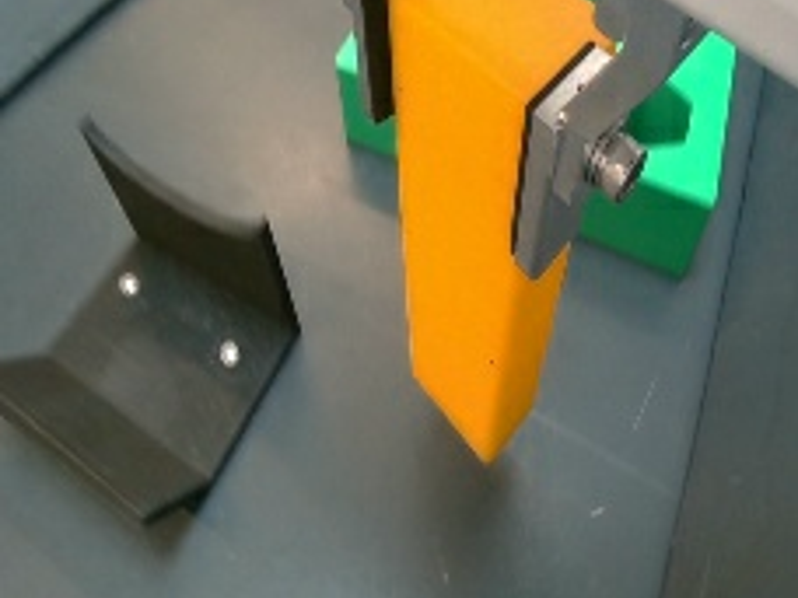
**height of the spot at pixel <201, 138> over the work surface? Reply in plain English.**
Its height is 0.0 centimetres.

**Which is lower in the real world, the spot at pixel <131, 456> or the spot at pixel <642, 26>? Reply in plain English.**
The spot at pixel <131, 456> is lower.

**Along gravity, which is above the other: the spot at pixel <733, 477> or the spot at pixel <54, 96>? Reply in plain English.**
It's the spot at pixel <733, 477>.

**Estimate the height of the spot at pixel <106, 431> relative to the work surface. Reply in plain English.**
It's 1.9 centimetres up.

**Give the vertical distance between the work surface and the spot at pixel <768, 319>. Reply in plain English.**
It's 2.8 centimetres up.

